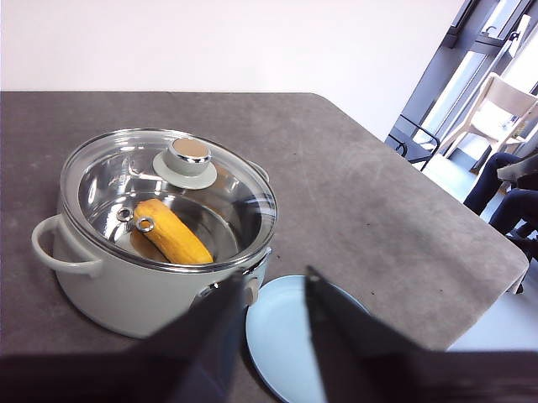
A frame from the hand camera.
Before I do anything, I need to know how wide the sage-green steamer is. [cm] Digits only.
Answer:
22.9
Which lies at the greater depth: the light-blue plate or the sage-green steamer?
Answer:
light-blue plate
